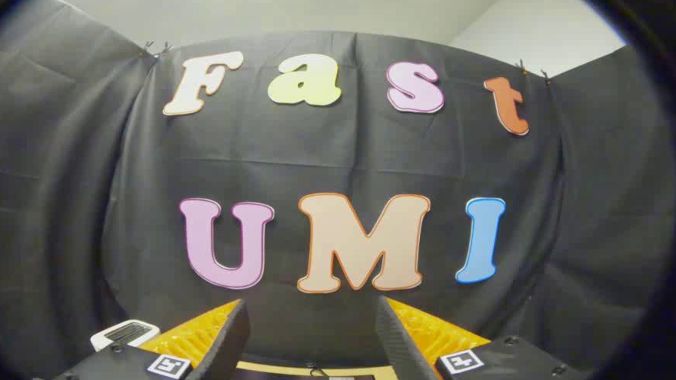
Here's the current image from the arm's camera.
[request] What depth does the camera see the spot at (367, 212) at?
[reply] Its depth is about 66.8cm.
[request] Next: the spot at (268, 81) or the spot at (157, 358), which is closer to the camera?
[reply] That would be the spot at (157, 358).
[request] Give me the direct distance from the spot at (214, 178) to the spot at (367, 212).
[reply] Roughly 44.9cm.
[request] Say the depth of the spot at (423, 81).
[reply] Roughly 77.0cm from the viewpoint.
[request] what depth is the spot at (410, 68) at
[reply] It's roughly 77.6cm from the lens.
